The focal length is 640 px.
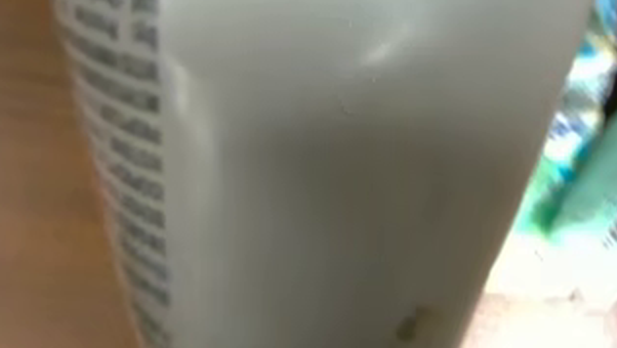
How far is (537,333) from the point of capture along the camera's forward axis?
0.39 metres

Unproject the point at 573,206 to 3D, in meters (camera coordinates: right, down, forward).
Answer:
(0.131, 0.015, 0.323)

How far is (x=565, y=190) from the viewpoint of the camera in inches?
12.86

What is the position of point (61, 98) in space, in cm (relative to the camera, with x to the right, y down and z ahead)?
(-14.1, -4.3, 35.3)

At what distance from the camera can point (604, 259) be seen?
333 millimetres

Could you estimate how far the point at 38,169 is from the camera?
36.6 centimetres

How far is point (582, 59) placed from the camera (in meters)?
0.31

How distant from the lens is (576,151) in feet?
1.05

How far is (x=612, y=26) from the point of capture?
12.04 inches

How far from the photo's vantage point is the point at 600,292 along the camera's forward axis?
35.5 cm

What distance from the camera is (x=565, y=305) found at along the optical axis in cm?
38.7

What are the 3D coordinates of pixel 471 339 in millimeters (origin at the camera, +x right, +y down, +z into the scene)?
(97, 97, 396)
